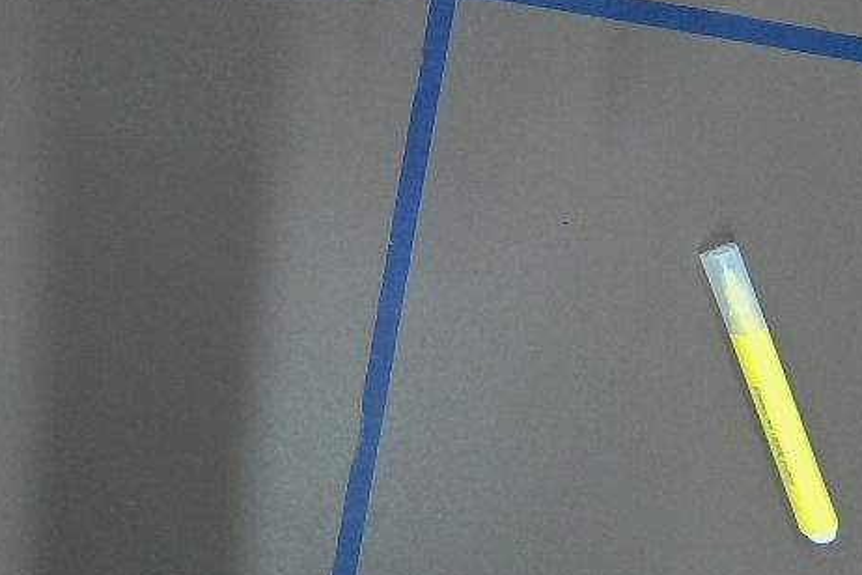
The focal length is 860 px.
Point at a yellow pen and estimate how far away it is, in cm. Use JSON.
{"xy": [769, 391], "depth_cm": 36.5}
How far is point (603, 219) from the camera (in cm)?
36.2
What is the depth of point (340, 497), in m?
0.372
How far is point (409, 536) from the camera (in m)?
0.375
